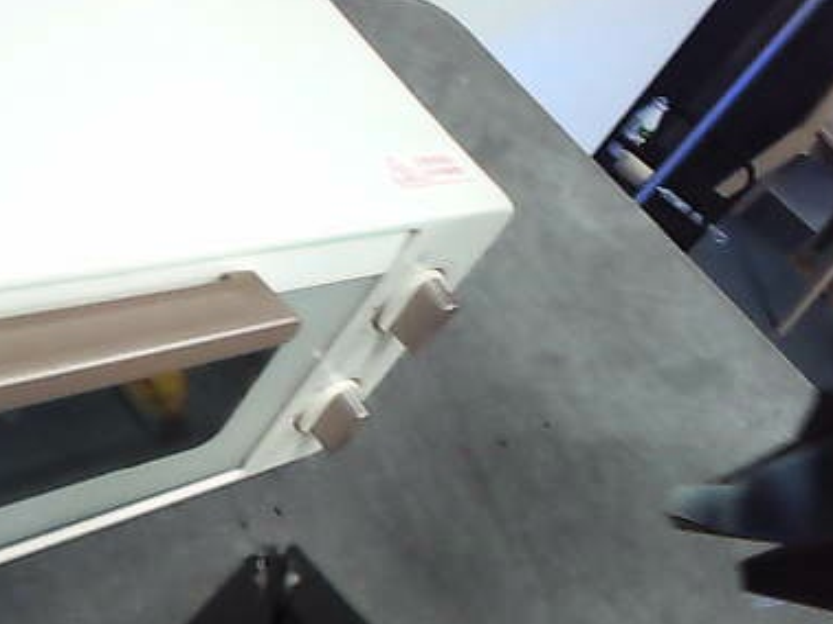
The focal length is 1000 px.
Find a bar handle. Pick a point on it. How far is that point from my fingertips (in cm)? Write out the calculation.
Where the fingertips would meet: pixel (284, 618), depth ≈ 12.3 cm
Bar handle: pixel (73, 350), depth ≈ 27.1 cm
Forward = object depth - fingertip depth = 27.1 - 12.3 = 14.8 cm
Right of the fingertips ≈ -5.6 cm
Down from the fingertips ≈ -3.7 cm
Straight-line distance = √(forward² + right² + down²) = √(14.8² + (-5.6)² + (-3.7)²) = 16.3 cm
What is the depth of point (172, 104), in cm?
35.4
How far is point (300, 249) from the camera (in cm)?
34.2
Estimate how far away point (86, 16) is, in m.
0.367
